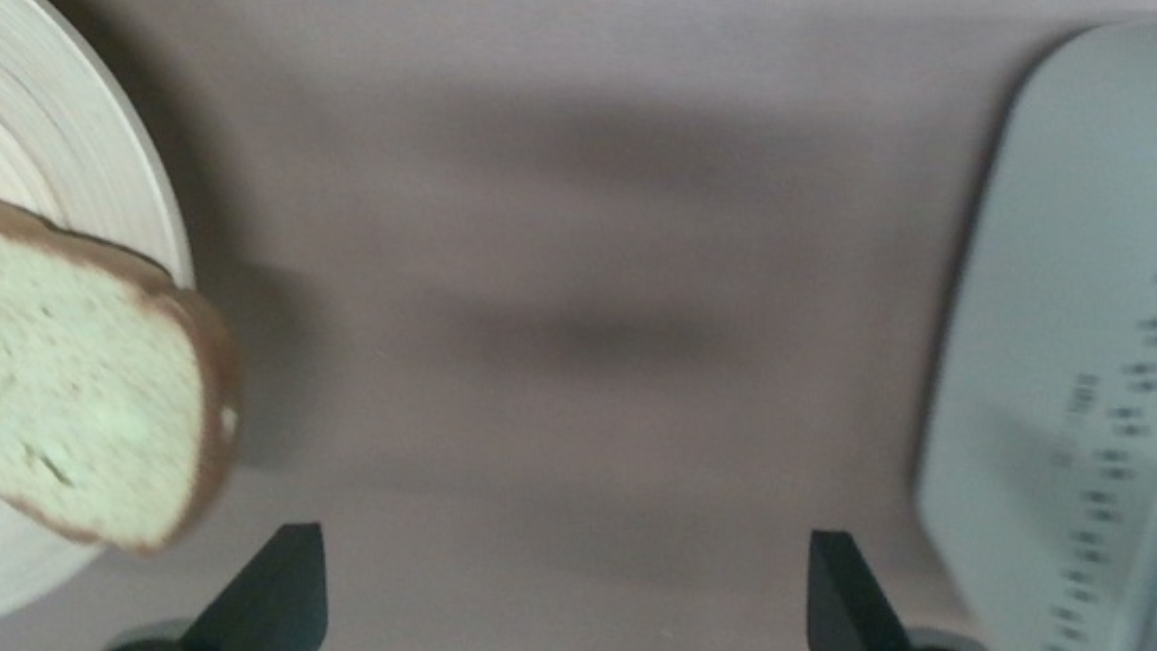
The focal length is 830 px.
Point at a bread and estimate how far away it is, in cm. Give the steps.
Position in the image: (92, 375)
Opposite edges: (90, 239), (90, 539)
Size in the image = 539 - 239 = 300 px
Physical size ~ 12.5 cm
Depth = focal length * physical size / size in the image = 830 * 12.5 / 300 = 34.6 cm
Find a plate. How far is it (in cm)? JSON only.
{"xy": [43, 135], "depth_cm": 34.1}
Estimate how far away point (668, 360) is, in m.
0.375
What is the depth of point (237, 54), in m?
0.346
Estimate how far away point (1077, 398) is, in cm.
24.4
